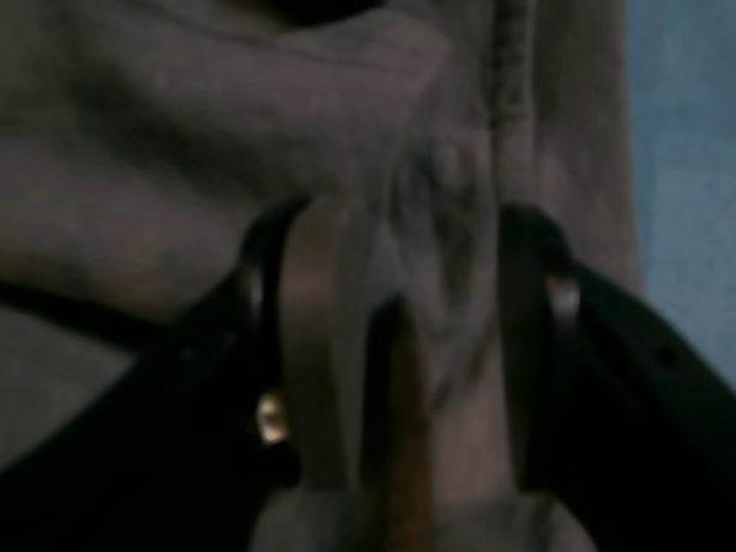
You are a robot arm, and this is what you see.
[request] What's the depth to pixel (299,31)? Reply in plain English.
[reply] It's about 5.2 in away.
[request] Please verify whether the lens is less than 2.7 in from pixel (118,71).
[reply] nope
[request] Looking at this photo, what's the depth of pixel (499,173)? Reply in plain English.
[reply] Estimated at 5.4 in.
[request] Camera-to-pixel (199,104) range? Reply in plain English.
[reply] 5.1 in or so.
